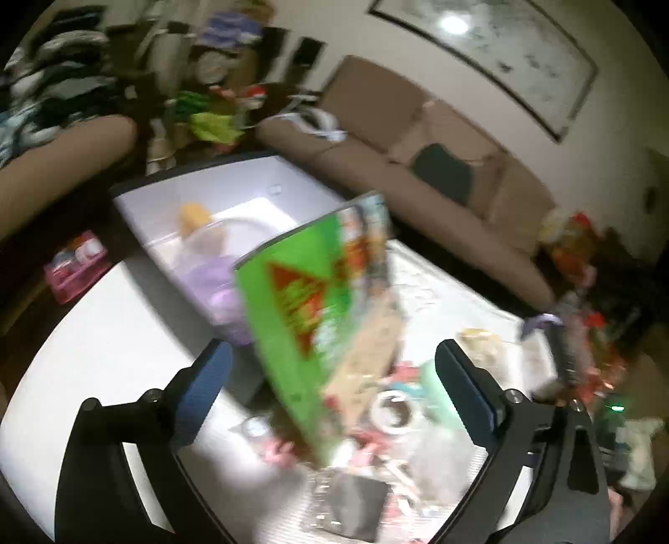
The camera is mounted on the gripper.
Along the camera's viewing axis, how much farther is the spot at (496, 253) than the spot at (414, 450), in metres? No need to be exact. Digits only. 0.87
Which lies at the greater depth: the spot at (277, 54) or the container near (251, 180)? spot at (277, 54)
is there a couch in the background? yes, a brown one
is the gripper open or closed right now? it's open
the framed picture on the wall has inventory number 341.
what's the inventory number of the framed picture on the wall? the framed picture's inventory number is 341.
What's the camera's distance to the spot at (381, 433), in metres? No need to be exact. Digits only. 0.25
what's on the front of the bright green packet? a red patch with yellowish markings
i need the depth for the spot at (210, 173)
Use metres. No need to be exact. Digits only. 0.37
